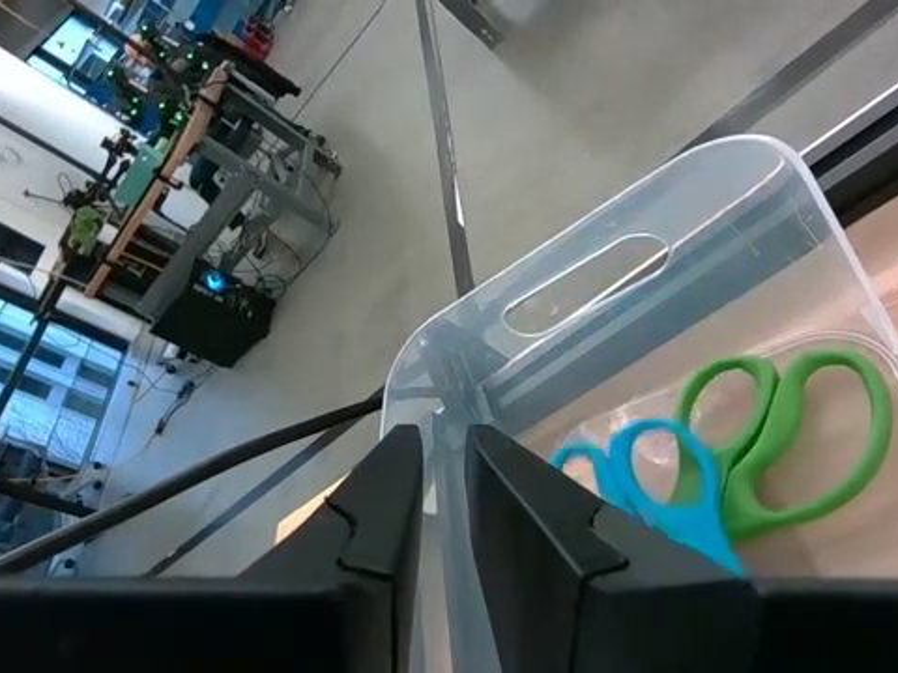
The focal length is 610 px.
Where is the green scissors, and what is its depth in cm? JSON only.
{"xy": [747, 457], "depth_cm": 18.8}
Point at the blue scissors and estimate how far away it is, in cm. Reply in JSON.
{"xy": [689, 522], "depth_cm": 18.4}
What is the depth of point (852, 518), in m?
0.163
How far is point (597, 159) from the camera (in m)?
1.738
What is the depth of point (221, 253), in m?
3.265
